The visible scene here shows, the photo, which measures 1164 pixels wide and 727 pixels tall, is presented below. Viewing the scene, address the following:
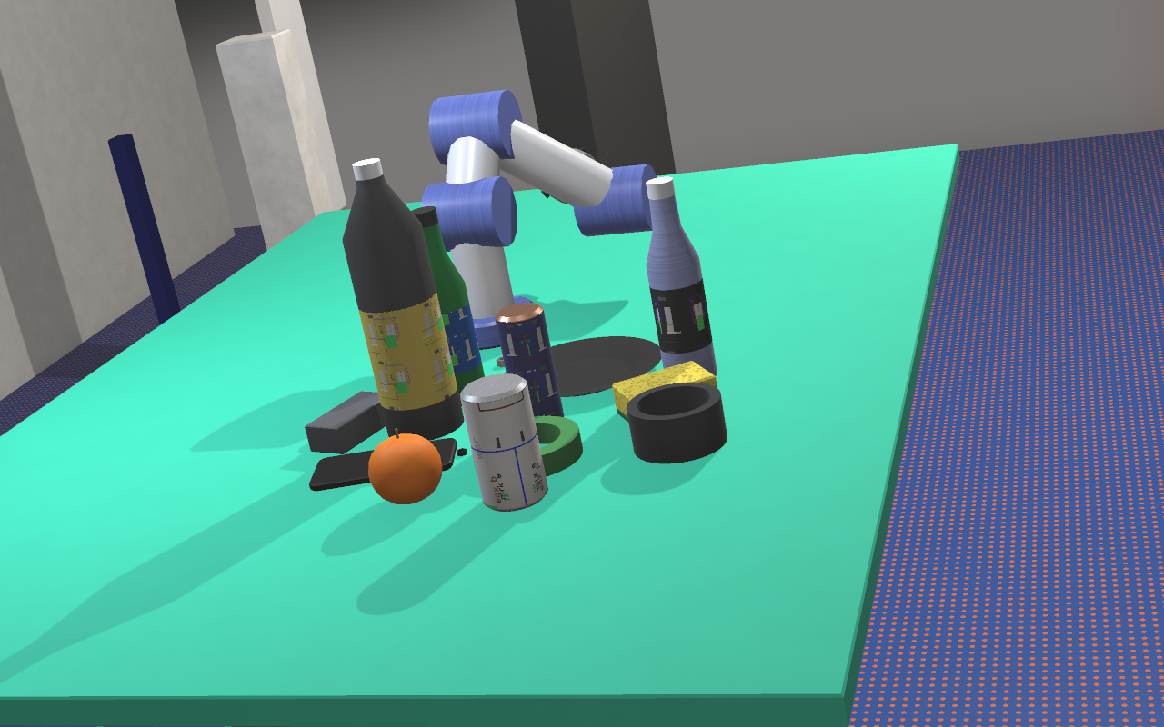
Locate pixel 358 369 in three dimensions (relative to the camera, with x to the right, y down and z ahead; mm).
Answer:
(-287, 8, 2039)

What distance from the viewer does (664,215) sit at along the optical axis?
5.657 ft

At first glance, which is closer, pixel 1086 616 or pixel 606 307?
pixel 606 307

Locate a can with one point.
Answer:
(530, 354)

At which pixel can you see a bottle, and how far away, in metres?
(677, 284), 1.736 metres

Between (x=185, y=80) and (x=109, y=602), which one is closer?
(x=109, y=602)

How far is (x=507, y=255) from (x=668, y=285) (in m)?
0.73

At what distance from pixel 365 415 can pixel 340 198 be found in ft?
9.42

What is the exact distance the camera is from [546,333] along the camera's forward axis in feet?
5.59

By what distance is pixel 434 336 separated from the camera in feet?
5.70

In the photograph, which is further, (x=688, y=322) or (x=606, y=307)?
(x=606, y=307)

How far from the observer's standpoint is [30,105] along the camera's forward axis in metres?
5.49

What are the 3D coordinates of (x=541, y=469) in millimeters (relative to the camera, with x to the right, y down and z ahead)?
(-40, 104, 1550)

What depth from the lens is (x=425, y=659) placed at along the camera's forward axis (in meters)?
1.30

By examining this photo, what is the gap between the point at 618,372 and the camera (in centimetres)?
184.7

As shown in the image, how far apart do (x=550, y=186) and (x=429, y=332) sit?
1.374 feet

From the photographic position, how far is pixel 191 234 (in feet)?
21.29

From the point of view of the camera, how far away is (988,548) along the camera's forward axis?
3105 mm

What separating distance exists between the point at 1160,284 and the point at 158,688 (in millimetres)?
3573
